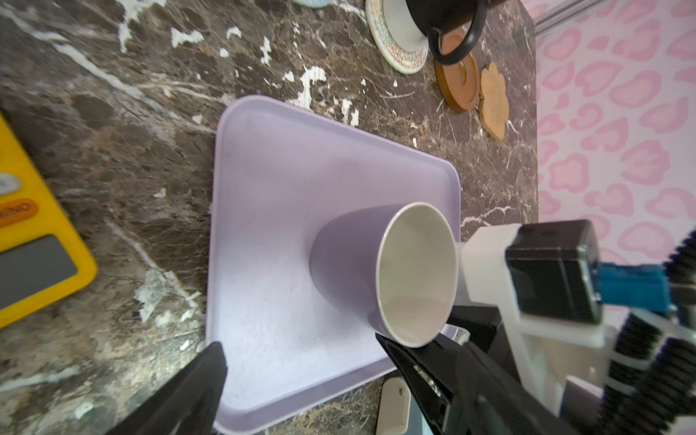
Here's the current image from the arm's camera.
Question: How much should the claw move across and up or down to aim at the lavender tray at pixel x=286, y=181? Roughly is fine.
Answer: Jog 4 cm left and 2 cm up.

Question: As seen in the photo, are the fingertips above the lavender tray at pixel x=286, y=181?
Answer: No.

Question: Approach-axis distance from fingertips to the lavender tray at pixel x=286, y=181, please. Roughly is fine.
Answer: Estimated 13 cm.

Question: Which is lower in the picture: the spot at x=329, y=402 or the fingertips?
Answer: In the picture, the spot at x=329, y=402 appears lower than the fingertips.

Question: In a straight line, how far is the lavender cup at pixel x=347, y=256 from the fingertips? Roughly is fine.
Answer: Something like 7 cm.

